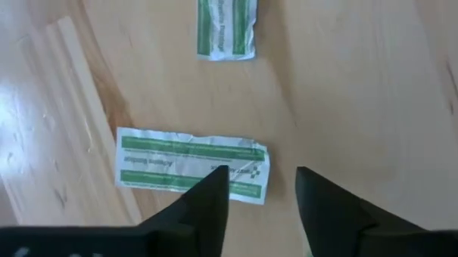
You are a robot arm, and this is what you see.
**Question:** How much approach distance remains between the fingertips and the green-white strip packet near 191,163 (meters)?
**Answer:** Around 0.041 m.

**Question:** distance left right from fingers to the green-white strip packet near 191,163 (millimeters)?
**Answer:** Left 43 mm.

